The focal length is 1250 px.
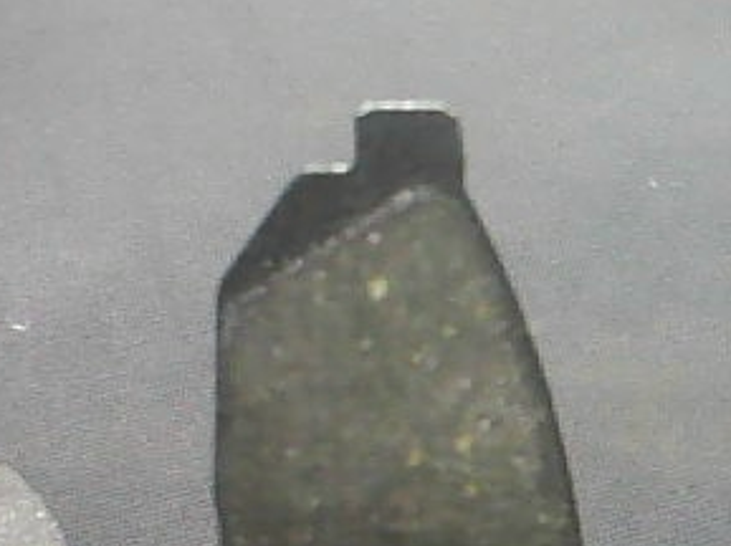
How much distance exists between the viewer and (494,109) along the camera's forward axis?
61.0cm

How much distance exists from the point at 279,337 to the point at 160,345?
1.158 ft

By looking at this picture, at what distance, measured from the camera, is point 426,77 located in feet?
2.085

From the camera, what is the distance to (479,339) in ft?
0.403

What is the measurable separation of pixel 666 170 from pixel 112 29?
0.303 m

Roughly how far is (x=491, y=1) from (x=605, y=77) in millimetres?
100

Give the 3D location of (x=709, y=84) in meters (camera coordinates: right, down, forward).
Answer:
(0.173, -0.095, 0.630)

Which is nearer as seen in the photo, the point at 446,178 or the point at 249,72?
the point at 446,178

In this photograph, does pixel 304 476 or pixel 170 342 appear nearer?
pixel 304 476

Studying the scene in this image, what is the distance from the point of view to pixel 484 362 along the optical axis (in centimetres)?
12.2

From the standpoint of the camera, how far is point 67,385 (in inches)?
17.82

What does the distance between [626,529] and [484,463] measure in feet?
0.964

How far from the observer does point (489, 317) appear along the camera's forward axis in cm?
12.3

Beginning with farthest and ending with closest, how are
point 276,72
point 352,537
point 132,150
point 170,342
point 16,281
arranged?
point 276,72 → point 132,150 → point 16,281 → point 170,342 → point 352,537

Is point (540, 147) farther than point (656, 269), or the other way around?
point (540, 147)

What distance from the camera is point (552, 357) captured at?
1.521 ft

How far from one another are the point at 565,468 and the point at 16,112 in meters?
0.528

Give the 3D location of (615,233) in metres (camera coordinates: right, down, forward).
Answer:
(0.106, -0.017, 0.527)

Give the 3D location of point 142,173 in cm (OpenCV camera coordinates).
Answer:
(-9.9, -4.4, 56.4)

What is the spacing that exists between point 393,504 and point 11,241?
431 millimetres

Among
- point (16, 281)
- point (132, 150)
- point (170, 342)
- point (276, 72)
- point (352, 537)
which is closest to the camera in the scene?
point (352, 537)

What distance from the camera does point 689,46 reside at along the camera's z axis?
663 millimetres

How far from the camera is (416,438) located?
0.397 ft
